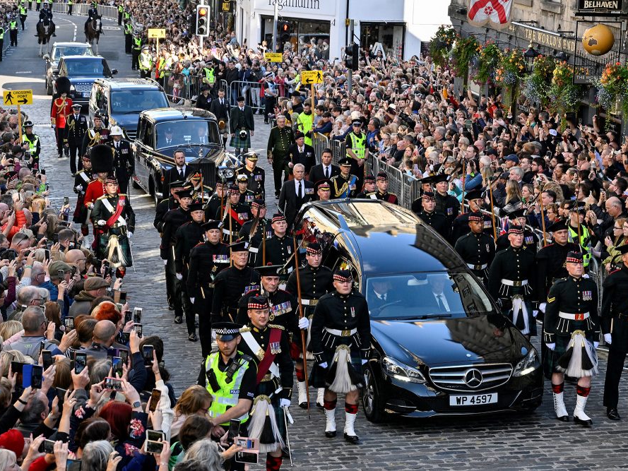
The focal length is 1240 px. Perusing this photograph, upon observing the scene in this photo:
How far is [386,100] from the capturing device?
97.7ft

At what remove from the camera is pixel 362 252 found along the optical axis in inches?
534

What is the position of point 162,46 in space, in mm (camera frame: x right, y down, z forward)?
(-6112, -7654, 50165)

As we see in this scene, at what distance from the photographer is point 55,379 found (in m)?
8.78

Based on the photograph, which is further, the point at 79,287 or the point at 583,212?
the point at 583,212

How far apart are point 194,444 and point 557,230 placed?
7689mm

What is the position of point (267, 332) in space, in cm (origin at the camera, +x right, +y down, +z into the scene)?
(-39, 81, 1039)

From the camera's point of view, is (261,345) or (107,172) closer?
(261,345)

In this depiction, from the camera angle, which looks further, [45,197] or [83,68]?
[83,68]

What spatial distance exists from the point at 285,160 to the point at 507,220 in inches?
332

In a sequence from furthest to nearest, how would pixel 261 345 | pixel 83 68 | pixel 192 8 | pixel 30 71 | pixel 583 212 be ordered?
1. pixel 192 8
2. pixel 30 71
3. pixel 83 68
4. pixel 583 212
5. pixel 261 345

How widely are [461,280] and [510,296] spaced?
104 centimetres

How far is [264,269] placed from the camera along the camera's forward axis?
11.8 m

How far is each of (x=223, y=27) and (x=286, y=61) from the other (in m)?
27.7

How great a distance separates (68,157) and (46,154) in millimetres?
1039

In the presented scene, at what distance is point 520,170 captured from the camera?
17.8 metres

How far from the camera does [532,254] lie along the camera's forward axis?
14.1 meters

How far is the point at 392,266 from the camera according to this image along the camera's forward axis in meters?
13.3

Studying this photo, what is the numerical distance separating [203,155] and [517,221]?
1089 centimetres

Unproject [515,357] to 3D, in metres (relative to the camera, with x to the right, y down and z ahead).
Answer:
(1.97, 1.20, 12.16)

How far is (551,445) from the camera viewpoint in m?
11.7

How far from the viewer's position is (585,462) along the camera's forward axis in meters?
11.3

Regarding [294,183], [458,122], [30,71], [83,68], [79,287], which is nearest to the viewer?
[79,287]
